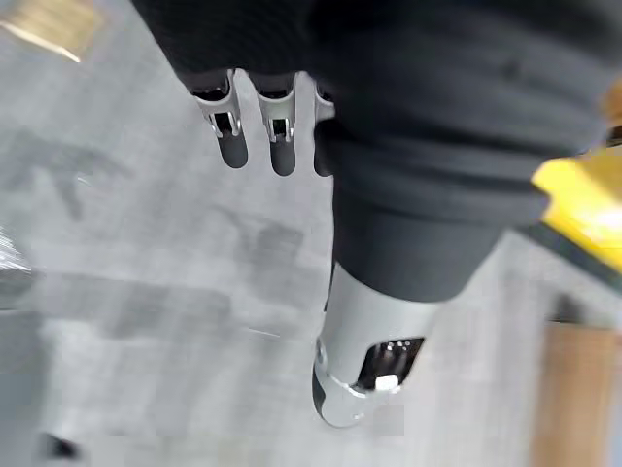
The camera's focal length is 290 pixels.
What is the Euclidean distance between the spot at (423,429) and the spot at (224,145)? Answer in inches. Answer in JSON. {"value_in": 31.9}
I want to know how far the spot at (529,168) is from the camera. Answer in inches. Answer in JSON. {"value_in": 2.5}
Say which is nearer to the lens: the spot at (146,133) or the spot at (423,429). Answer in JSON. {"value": "spot at (146,133)"}
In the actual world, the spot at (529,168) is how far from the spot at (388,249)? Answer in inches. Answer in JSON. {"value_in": 1.3}
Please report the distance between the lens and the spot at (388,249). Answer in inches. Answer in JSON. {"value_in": 2.9}
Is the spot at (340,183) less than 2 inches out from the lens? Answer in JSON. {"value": false}
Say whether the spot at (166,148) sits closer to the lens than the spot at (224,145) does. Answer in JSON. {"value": false}
